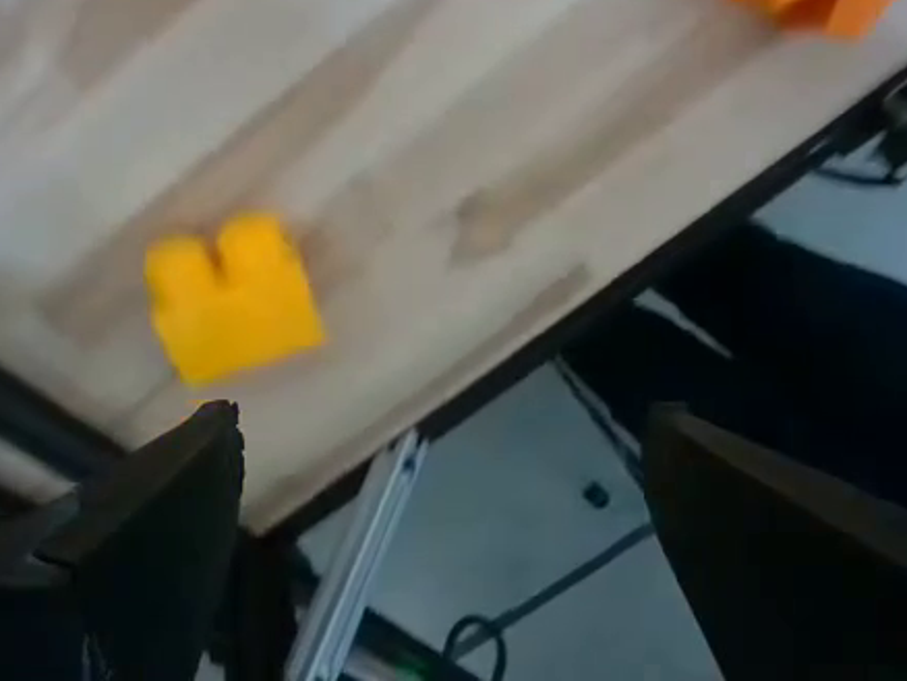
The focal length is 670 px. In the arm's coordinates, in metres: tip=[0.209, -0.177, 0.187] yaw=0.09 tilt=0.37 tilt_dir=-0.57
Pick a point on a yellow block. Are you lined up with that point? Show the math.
Yellow block: pixel (235, 303)
Going straight down, the gripper lands at: (266, 109)
Error right in the picture ~ -0.024 m
Error up in the picture ~ -0.068 m
Picture right, in the arm's axes = (cos(yaw), sin(yaw)) = (cos(0.09), sin(0.09)) = (0.996, 0.090)
Picture up, in the arm's axes = (-sin(yaw), cos(yaw)) = (-0.090, 0.996)
Move = error right * picture right + error up * picture up = -0.024 * (0.996, 0.090) + (-0.068) * (-0.090, 0.996) = (-0.018, -0.070) m
Goal = tip + move = (0.209, -0.177) + (-0.018, -0.070) = (0.191, -0.247) m
Distance to move = sqrt((-0.018)**2 + (-0.070)**2) = 0.072 m
Lined up (within 0.02 m)? 0.072 >= 0.02, so no
